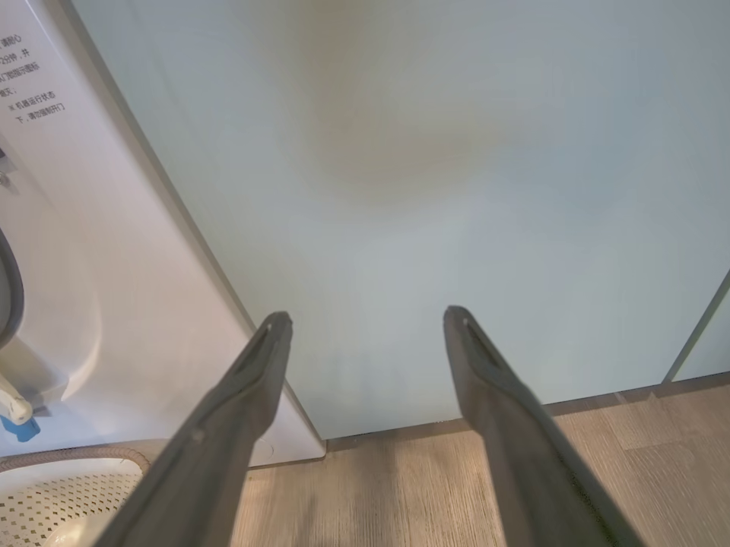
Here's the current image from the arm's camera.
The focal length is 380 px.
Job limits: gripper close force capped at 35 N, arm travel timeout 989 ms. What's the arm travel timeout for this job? 989 ms
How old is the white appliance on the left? Can't tell its age from a photo.
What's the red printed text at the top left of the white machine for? The text there is dark, not red.
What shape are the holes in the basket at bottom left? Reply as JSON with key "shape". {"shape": "round"}
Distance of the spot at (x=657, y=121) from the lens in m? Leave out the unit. 0.216
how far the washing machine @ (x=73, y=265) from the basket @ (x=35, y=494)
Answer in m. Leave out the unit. 0.408
